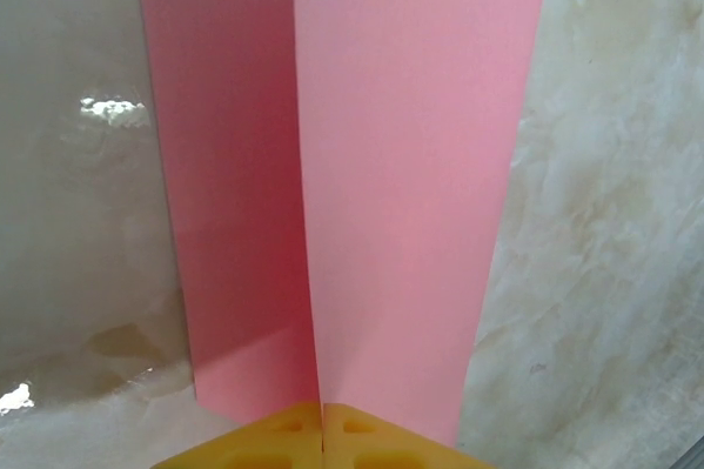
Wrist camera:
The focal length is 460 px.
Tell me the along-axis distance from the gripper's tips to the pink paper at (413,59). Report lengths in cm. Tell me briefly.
4.8 cm forward.
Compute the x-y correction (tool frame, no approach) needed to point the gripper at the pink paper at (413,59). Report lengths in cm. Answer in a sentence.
Jog 2.1 cm right and 6.6 cm up.
